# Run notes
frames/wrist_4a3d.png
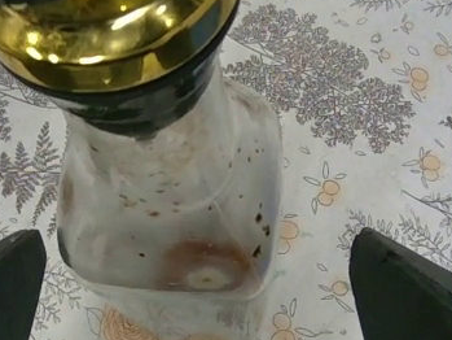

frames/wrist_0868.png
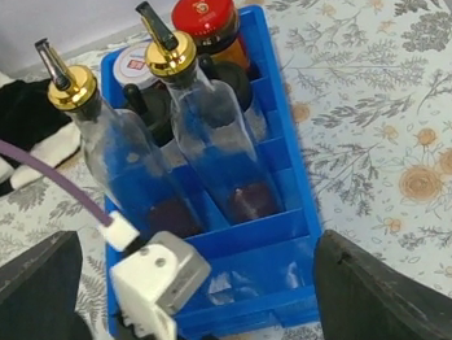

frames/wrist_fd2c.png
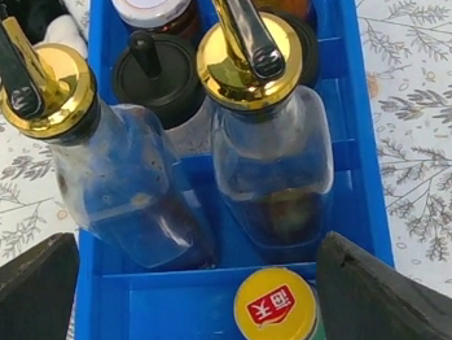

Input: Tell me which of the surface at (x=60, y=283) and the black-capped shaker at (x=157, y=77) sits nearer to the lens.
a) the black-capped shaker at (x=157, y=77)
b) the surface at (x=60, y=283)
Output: b)
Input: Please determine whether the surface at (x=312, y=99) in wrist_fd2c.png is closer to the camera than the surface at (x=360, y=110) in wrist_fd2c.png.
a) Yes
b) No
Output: a)
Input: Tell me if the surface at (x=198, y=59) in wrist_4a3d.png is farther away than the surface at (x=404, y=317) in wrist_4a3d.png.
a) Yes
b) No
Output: b)
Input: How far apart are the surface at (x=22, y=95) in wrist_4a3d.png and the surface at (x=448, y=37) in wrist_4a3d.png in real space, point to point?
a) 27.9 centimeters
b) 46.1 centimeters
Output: a)
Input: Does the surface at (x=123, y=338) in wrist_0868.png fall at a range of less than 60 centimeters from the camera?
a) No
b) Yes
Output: b)
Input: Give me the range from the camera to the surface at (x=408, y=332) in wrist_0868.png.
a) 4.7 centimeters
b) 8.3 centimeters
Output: b)
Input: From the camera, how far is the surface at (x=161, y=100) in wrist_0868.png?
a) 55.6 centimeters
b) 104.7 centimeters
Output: a)
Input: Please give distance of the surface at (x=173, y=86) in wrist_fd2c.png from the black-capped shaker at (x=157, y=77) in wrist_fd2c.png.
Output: 1.3 centimeters.
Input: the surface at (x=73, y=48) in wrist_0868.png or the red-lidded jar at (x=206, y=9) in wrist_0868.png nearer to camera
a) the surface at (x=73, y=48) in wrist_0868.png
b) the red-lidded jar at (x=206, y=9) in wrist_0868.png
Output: b)
